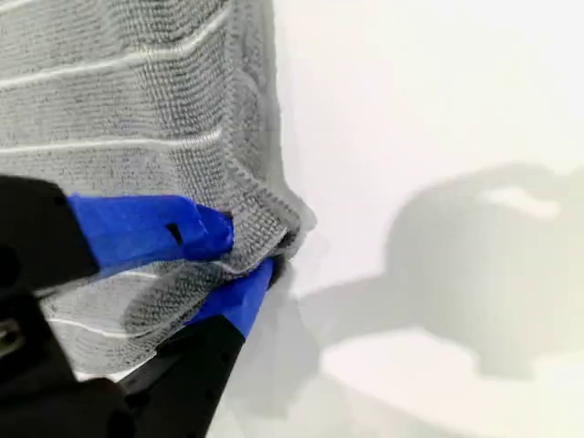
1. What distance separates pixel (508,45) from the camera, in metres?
Depth: 0.096 m.
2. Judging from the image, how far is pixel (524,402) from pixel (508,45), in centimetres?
Approximately 9.4 cm.
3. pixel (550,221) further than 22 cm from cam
no
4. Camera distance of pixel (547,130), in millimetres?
97 mm.
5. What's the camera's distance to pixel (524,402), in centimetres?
11.5 cm, roughly.
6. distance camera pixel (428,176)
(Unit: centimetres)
Estimated at 11.1 cm.
